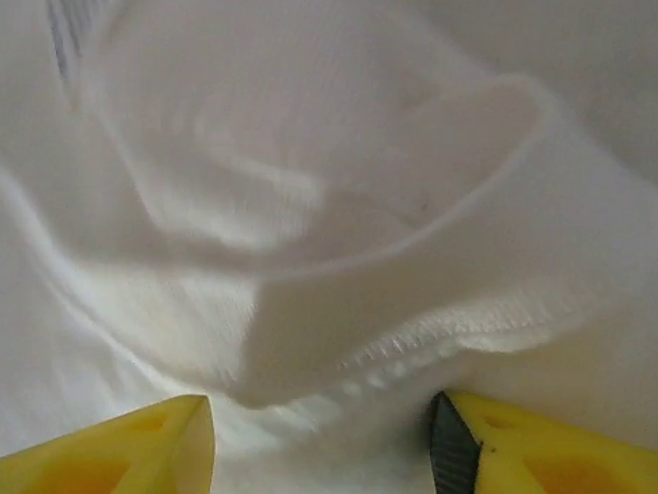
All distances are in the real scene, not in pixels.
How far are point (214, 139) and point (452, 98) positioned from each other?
5.1 centimetres

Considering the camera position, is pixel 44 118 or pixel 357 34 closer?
pixel 357 34

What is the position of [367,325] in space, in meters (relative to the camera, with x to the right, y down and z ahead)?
(0.007, 0.014, 0.099)

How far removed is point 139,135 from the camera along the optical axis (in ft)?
0.421

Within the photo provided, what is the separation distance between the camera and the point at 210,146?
119mm

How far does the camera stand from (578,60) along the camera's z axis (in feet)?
0.331

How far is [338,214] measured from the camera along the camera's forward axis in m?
0.106

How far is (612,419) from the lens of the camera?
90 millimetres

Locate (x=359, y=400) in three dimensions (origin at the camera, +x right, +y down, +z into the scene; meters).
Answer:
(0.005, 0.027, 0.100)

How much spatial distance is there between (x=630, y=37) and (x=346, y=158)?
0.055 metres

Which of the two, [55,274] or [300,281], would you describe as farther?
[55,274]

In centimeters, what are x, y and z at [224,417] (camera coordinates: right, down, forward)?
(-2.1, 3.4, 11.0)

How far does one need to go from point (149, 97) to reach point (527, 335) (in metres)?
0.097

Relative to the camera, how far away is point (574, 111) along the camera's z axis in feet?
0.336

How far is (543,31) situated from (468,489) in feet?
0.264

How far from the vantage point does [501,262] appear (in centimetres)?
9.2

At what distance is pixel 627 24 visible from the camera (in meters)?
0.097

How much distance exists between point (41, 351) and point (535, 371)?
134 mm

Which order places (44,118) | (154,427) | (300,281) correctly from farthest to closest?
(44,118) → (300,281) → (154,427)

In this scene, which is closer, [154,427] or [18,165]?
[154,427]

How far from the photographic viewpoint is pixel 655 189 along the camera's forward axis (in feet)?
0.315

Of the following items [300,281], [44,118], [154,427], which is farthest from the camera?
[44,118]

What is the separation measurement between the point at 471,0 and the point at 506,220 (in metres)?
0.046
